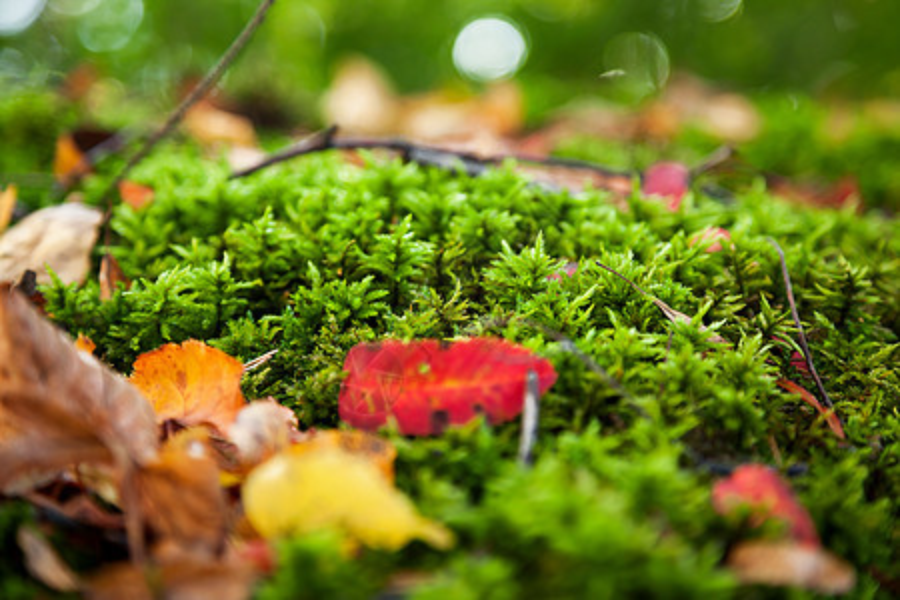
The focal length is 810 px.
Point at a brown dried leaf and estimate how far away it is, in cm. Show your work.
Position in the image: (45, 561)
Edge pixels: (19, 529), (71, 591)
Size in the image = √((71 − 19)² + (591 − 529)²) = 81 px
Physical size ≈ 1.5 cm
Depth = focal length × physical size / size in the image = 810 × 1.5 / 81 = 15.0 cm
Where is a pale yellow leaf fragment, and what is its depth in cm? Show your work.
Position in the image: (335, 501)
Edge pixels: (247, 481), (451, 535)
Size in the image = √((451 − 247)² + (535 − 481)²) = 211 px
Physical size ≈ 4.0 cm
Depth = focal length × physical size / size in the image = 810 × 4.0 / 211 = 15.4 cm
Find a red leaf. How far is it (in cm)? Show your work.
Position in the image: (437, 383)
Edge pixels: (341, 391), (555, 373)
Size in the image = √((555 − 341)² + (391 − 373)²) = 215 px
Physical size ≈ 5.2 cm
Depth = focal length × physical size / size in the image = 810 × 5.2 / 215 = 19.6 cm
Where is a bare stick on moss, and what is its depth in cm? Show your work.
Position in the image: (419, 155)
Edge pixels: (239, 171), (631, 175)
Size in the image = √((631 − 239)² + (175 − 171)²) = 392 px
Physical size ≈ 16.2 cm
Depth = focal length × physical size / size in the image = 810 × 16.2 / 392 = 33.5 cm
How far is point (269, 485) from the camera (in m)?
0.15
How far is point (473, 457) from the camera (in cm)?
17.8
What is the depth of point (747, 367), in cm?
20.4
